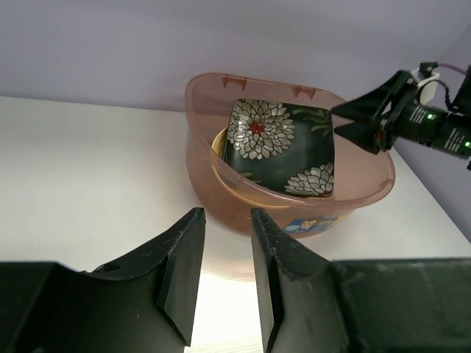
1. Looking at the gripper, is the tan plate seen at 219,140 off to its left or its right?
Left.
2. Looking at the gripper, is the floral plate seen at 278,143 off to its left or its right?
Right.
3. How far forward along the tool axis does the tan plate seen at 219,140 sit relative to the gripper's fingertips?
Approx. 30.3 cm.
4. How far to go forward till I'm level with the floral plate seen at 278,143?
Approx. 30.7 cm.
